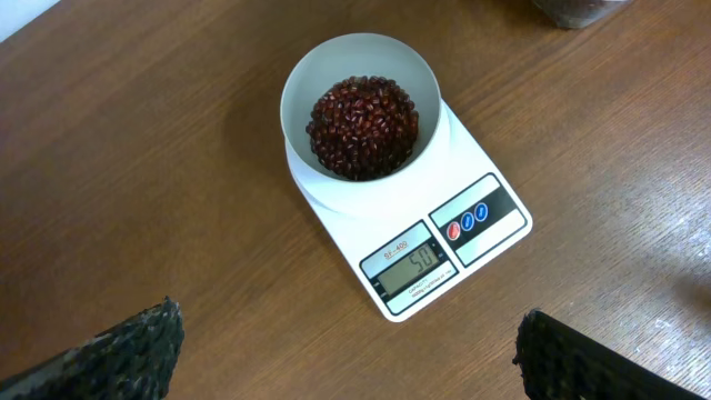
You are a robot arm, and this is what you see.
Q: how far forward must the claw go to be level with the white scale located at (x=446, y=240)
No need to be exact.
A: about 19 cm
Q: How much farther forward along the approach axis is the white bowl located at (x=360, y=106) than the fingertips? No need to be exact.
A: about 23 cm
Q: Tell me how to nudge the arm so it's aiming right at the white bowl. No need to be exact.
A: right by 0 cm, up by 1 cm
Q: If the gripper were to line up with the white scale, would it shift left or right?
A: right
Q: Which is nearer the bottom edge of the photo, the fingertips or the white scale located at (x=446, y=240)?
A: the fingertips
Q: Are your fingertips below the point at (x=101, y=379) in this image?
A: no
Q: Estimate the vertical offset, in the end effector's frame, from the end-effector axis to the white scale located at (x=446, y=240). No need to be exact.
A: down by 10 cm
